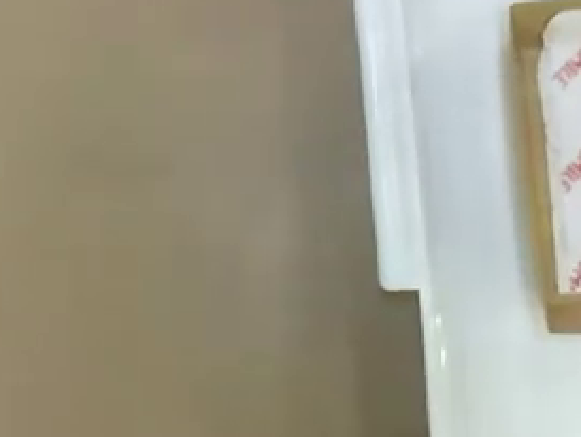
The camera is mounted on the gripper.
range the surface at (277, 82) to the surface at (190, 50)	4 cm.
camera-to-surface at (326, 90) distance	33 cm.
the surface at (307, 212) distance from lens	33 cm.
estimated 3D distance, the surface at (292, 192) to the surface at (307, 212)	1 cm.
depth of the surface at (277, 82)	33 cm.
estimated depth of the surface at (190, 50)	33 cm.
